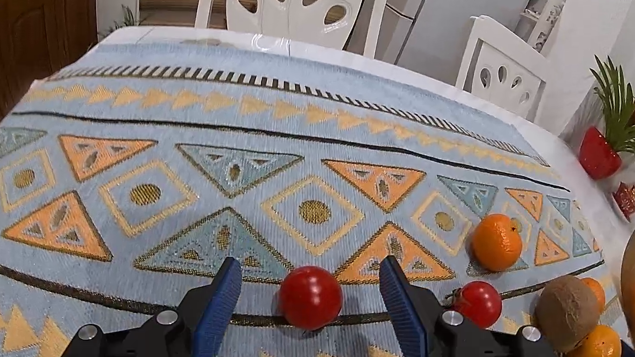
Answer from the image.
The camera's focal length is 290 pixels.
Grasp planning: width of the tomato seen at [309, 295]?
Approx. 1.1 inches.

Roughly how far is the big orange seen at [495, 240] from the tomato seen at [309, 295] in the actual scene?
Approx. 5.4 inches.

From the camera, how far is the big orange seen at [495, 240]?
Approx. 6.4 inches.

